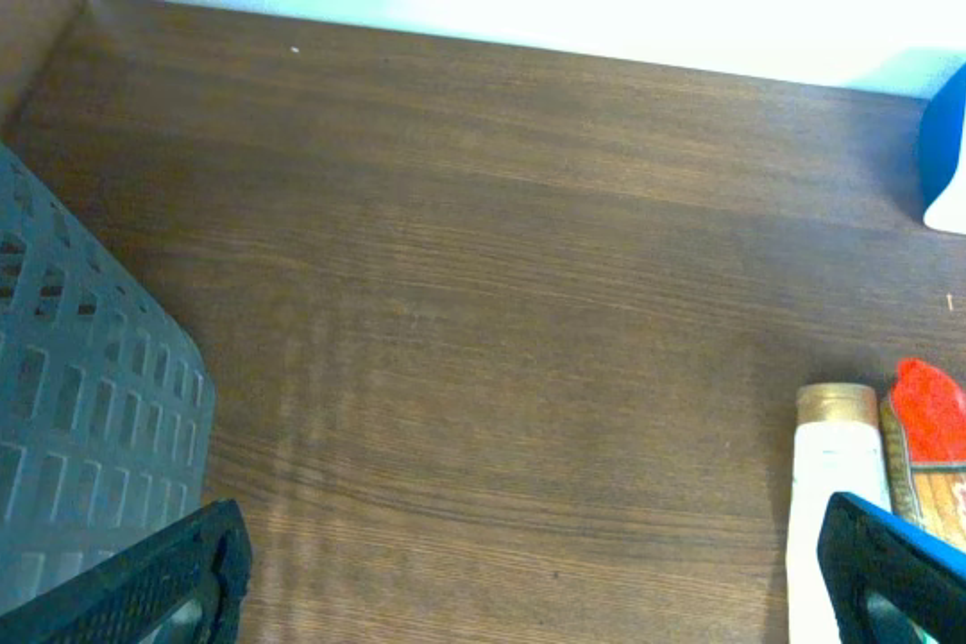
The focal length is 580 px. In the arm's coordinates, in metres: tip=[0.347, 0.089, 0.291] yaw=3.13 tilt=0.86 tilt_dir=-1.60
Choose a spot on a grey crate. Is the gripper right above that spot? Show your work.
Grey crate: pixel (90, 390)
Spot straight below the gripper: (527, 559)
Offset right in the image ≈ -0.202 m
Offset up in the image ≈ 0.067 m
Image right, in the arm's axes = (cos(yaw), sin(yaw)) = (cos(3.13), sin(3.13)) = (-1.000, 0.012)
Image up, in the arm's axes = (-sin(yaw), cos(yaw)) = (-0.012, -1.000)
Move = offset right × image right + offset up × image up = -0.202 × (-1.000, 0.012) + 0.067 × (-0.012, -1.000) = (0.201, -0.069) m
Target = tip + move = (0.347, 0.089) + (0.201, -0.069) = (0.548, 0.020) m
Distance to move = √(0.201² + (-0.069)²) = 0.213 m
Lined up (within 0.02 m)? 0.213 ≥ 0.02, so no
